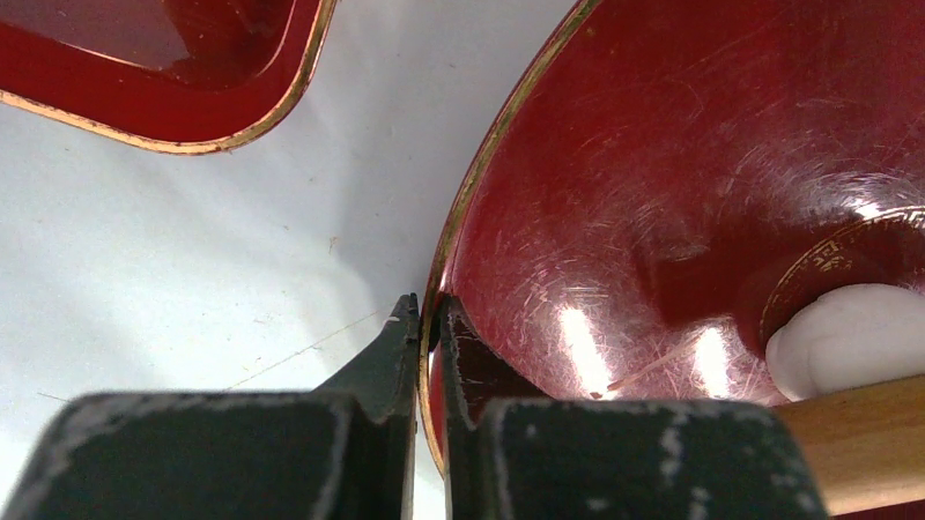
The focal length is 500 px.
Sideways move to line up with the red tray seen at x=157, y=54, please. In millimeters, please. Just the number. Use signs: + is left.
62
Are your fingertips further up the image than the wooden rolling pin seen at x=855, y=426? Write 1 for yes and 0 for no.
1
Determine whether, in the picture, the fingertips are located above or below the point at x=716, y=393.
above
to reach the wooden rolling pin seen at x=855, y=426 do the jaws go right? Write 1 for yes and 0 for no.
1
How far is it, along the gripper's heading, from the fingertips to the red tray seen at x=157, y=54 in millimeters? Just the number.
23
